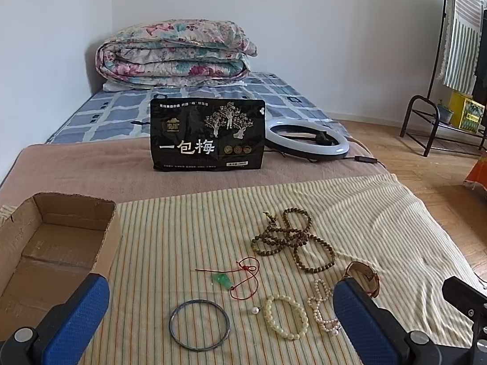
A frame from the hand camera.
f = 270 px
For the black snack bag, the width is one hundred forty-nine millimetres.
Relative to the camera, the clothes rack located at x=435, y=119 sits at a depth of one thousand four hundred eighty-seven millimetres.
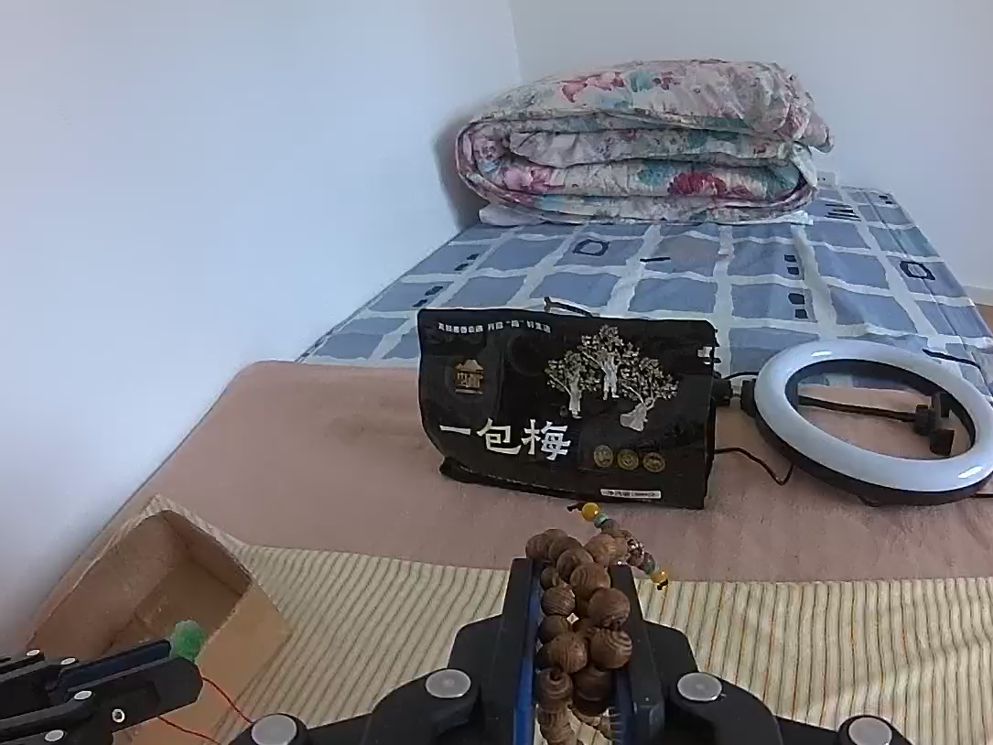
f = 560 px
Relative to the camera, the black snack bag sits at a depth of four hundred thirty-three millimetres.
